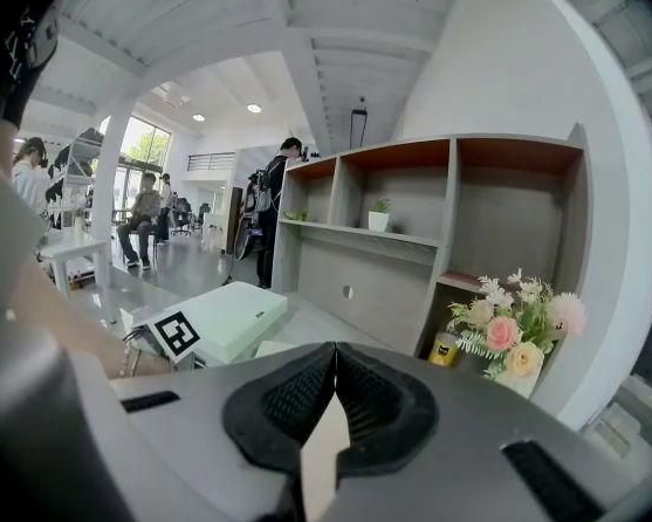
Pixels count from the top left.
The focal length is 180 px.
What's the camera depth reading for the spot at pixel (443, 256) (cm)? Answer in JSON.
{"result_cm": 28.7}
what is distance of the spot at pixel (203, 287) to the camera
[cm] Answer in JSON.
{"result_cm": 182.2}
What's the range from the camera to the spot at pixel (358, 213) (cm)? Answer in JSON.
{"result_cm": 56.9}
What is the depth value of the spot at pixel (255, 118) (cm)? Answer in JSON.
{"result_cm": 419.3}
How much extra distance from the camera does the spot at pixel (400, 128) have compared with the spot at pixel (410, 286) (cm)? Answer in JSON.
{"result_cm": 136.5}
